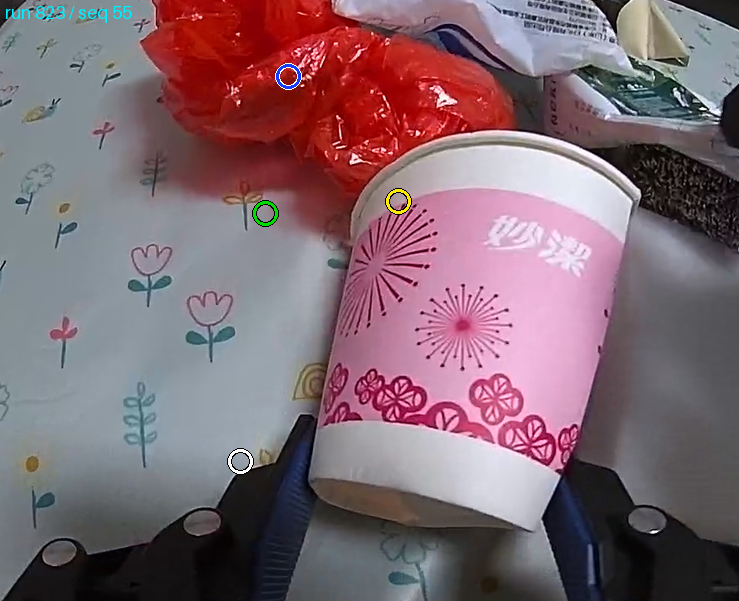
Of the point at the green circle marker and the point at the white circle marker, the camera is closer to the point at the white circle marker.
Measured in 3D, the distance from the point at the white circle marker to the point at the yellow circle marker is 8.1cm.
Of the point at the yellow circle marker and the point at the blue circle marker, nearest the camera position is the point at the yellow circle marker.
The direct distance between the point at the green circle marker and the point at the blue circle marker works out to 5.2cm.
